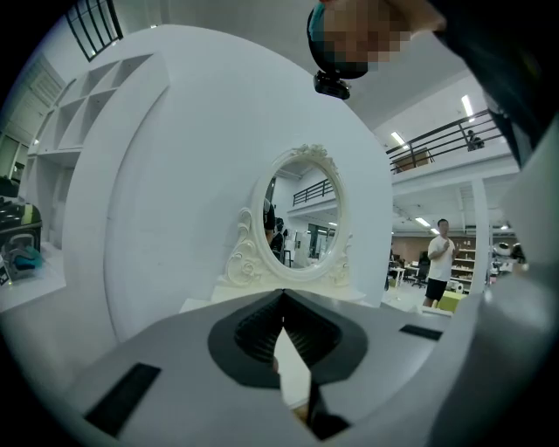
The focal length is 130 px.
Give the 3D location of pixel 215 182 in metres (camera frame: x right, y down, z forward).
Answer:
(-0.288, -0.181, 0.529)

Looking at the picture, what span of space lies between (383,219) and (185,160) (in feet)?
4.452

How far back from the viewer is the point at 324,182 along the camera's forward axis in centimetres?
72.6

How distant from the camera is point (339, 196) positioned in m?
0.729

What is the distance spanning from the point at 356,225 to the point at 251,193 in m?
0.672

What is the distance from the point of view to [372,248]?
0.841m

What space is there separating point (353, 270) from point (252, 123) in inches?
41.01

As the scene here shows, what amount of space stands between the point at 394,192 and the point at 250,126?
3.431 meters

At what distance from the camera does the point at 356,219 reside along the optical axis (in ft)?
2.572

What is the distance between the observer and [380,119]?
2.885 metres

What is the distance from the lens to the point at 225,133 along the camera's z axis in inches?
21.36

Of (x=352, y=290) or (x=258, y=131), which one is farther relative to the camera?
(x=352, y=290)

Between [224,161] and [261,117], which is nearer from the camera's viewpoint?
[224,161]

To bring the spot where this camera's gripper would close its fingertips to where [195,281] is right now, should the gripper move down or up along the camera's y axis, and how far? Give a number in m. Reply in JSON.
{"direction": "down", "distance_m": 0.198}

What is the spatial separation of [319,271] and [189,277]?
2.019 ft

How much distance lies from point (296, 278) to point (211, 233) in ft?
1.423

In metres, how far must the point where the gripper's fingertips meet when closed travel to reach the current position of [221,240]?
0.497

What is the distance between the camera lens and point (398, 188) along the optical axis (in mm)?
2370

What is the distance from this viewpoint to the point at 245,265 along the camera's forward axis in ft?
1.678

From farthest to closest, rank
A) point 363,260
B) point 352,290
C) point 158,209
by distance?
point 363,260 → point 352,290 → point 158,209

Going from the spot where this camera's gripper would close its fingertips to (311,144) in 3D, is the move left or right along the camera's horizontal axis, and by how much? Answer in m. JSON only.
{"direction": "right", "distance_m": 0.155}

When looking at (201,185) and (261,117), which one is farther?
(261,117)

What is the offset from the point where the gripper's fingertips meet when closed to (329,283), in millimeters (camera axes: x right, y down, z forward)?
(263, 277, 558)

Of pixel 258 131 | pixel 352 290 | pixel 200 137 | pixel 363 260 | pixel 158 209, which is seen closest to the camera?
pixel 158 209

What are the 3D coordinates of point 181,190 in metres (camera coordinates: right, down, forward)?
(-0.432, -0.144, 0.482)

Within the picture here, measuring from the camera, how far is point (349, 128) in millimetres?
841

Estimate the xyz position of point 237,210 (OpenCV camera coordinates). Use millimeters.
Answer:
(-191, -57, 556)
